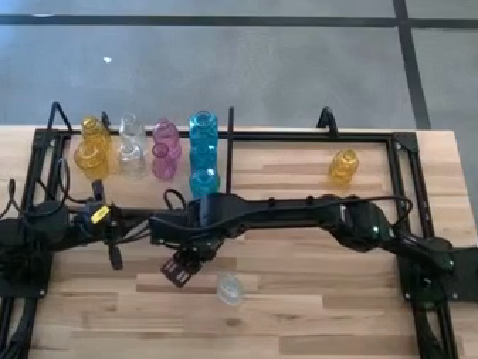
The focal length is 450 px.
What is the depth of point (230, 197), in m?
0.749
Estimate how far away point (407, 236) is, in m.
0.846
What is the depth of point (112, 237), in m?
0.882
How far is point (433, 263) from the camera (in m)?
0.886
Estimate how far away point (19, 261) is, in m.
0.907
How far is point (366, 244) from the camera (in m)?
0.755
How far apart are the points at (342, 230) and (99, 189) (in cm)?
47.2
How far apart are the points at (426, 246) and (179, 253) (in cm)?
48.7
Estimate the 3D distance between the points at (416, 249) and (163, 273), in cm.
48.2
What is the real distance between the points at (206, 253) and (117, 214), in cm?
19.6
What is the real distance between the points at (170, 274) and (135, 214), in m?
0.144
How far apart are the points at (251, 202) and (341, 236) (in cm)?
15.8
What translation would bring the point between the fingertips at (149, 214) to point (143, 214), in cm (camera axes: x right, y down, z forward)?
-1.0, 0.0, -0.9
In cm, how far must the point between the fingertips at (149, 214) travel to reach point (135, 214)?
3.1
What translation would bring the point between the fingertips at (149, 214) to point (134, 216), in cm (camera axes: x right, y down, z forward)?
-3.0, 0.3, -1.2
